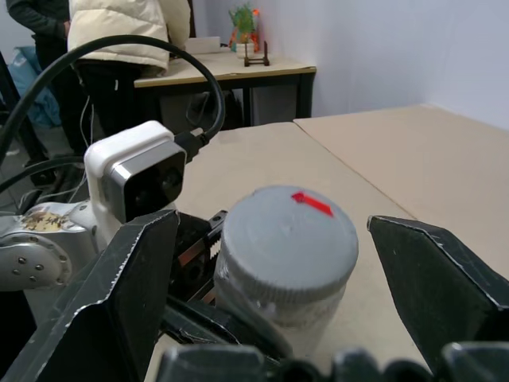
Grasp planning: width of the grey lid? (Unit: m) 0.049 m
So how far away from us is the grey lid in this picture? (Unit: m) 0.109 m
